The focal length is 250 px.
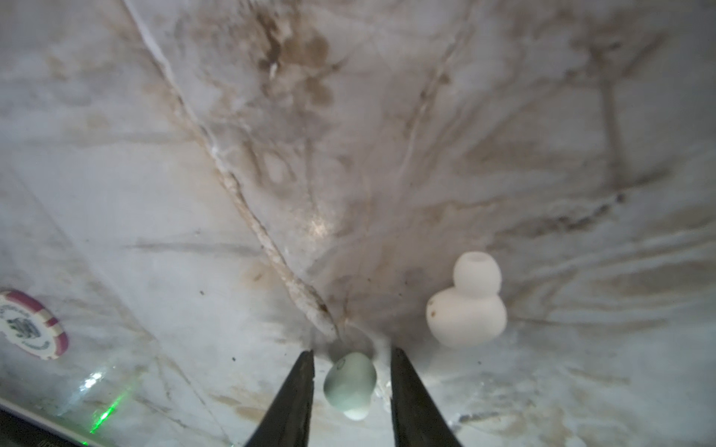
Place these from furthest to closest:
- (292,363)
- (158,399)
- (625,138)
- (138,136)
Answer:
(158,399) > (292,363) > (138,136) > (625,138)

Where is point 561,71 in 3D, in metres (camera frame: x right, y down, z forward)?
(0.047, -0.031, 0.056)

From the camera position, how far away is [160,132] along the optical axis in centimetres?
7.8

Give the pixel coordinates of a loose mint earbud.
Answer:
[351,381]

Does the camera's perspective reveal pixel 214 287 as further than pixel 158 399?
No

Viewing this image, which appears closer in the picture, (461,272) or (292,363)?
(461,272)

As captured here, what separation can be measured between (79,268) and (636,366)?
0.211 meters

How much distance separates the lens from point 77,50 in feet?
0.238

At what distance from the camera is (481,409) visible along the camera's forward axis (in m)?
0.098

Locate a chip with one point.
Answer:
[33, 325]

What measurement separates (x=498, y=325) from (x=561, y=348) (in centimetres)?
3.3

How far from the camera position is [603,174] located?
6.2 cm

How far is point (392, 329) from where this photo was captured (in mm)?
91

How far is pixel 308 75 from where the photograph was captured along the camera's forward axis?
6.5 centimetres

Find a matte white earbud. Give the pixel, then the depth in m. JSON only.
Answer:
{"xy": [466, 309], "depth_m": 0.069}

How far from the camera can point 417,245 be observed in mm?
77

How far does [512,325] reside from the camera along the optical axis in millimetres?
82

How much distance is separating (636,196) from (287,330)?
0.374 ft

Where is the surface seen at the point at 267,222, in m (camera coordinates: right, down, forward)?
(-0.028, 0.000, 0.083)
